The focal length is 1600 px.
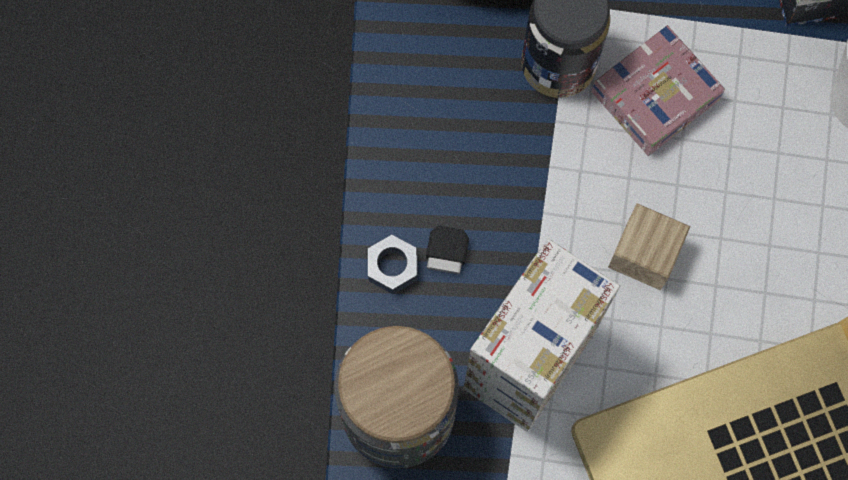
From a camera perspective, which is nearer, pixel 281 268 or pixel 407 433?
pixel 407 433

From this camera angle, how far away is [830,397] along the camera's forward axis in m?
1.256

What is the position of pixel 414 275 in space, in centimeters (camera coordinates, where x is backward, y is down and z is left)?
(-127.3, 2.8, 0.8)

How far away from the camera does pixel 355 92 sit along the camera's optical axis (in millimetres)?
1333

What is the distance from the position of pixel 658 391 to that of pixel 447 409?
0.699 feet

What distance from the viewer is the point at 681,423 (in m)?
1.251

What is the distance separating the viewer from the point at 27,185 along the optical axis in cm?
194.6

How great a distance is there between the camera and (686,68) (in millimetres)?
1309

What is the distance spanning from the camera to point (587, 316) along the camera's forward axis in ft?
3.651

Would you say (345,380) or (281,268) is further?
(281,268)

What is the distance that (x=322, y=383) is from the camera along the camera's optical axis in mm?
1887

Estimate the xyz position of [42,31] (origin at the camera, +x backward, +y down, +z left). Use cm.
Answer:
(-199.7, -26.0, 47.5)

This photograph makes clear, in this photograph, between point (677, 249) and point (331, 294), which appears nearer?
point (677, 249)

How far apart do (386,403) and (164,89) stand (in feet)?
3.123

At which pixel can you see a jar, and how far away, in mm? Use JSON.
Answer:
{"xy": [564, 44], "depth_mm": 1219}

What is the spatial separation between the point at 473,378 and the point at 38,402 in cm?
84.2

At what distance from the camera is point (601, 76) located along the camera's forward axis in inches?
51.44

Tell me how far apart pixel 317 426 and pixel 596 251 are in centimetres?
66.7
